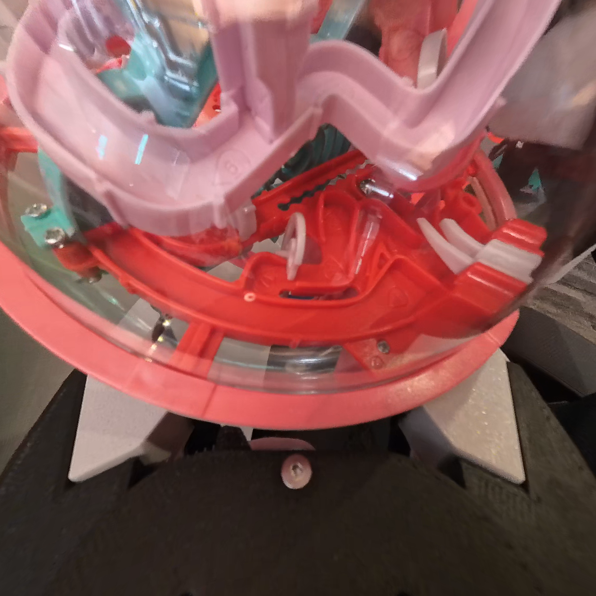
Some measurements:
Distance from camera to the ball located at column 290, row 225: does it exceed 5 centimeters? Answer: Yes
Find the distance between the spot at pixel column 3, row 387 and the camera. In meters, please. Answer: Around 0.185 meters
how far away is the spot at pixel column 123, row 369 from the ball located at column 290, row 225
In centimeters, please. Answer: Around 4.7 centimeters
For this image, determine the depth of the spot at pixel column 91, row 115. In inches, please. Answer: Around 1.8 inches
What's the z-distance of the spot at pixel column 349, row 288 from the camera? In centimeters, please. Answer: Around 6.4 centimeters
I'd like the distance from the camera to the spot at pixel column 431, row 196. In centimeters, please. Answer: Around 6.8 centimeters
